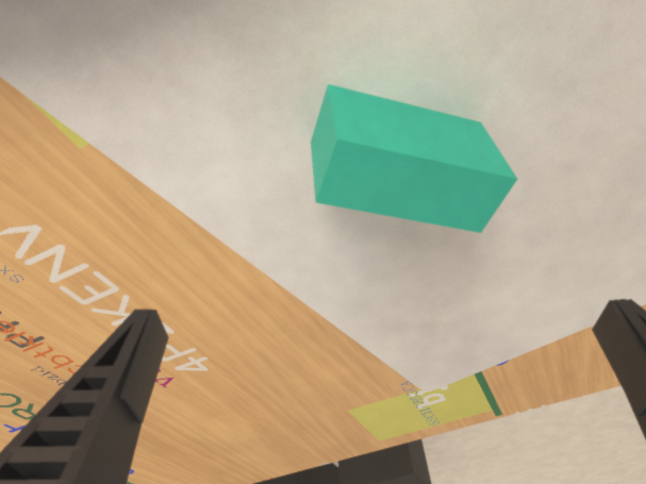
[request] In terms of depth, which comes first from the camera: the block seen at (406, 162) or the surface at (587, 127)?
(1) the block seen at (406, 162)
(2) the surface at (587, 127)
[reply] (1)
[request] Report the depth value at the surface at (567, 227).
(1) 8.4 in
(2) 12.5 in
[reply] (1)
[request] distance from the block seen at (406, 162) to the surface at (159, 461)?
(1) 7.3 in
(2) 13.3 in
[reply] (2)
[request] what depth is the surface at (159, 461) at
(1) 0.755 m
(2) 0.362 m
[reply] (2)
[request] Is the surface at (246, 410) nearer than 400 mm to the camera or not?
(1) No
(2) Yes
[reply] (2)
